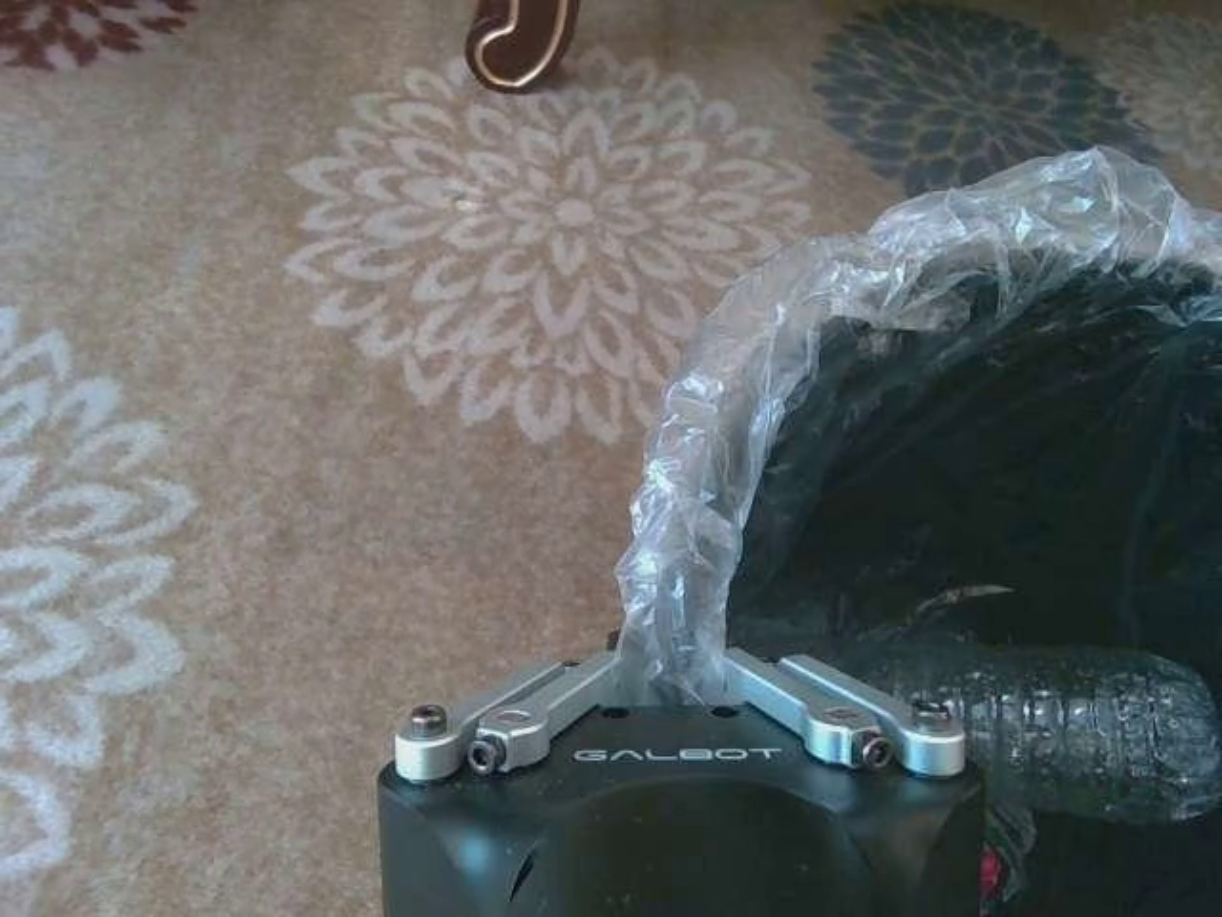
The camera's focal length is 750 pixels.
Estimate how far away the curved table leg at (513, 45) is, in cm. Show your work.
Physical size ~ 8.9 cm
Opposite edges: (466, 45), (566, 45)
Size in pixels = 566 - 466 = 100 px
Depth = focal length * physical size / size in pixels = 750 * 8.9 / 100 = 66.8 cm
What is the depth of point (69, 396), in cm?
49.5
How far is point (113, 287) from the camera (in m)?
0.538
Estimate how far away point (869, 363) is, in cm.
18.5
